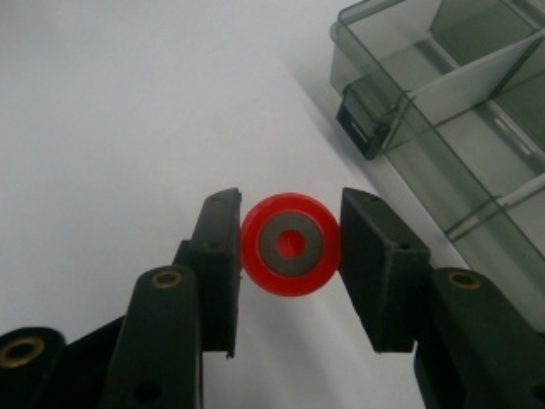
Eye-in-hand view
Q1. So how far away from us is point 77,130 in this picture?
A1. 0.183 m

Q2. Which is further off, point 72,224 or point 160,362?
A2. point 72,224

Q3. Who's farther from the camera here, point 33,40 or point 164,188?
A3. point 33,40

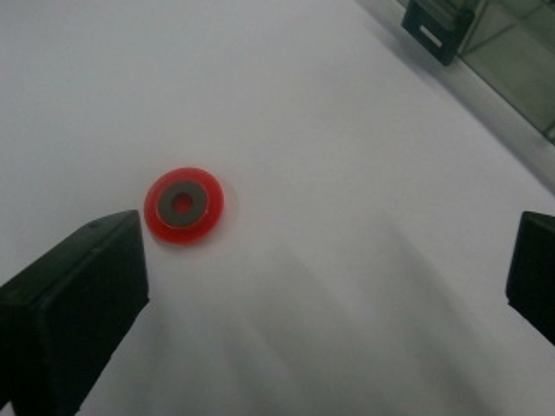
Q4. So how far away from us is point 99,311 in this picture?
A4. 0.073 m

Q5. Which is further off, point 261,333 or point 58,158?
A5. point 58,158

Q6. Who's farther from the camera here, point 40,264 or point 510,217?
A6. point 510,217

